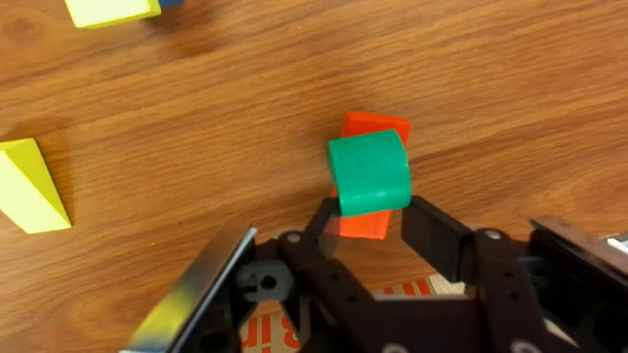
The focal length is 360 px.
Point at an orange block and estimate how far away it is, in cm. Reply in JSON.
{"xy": [365, 226], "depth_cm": 18.4}
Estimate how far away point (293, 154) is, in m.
0.223
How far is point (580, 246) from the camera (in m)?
0.109
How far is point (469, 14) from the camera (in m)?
0.196
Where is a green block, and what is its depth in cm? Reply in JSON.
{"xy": [371, 171], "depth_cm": 15.0}
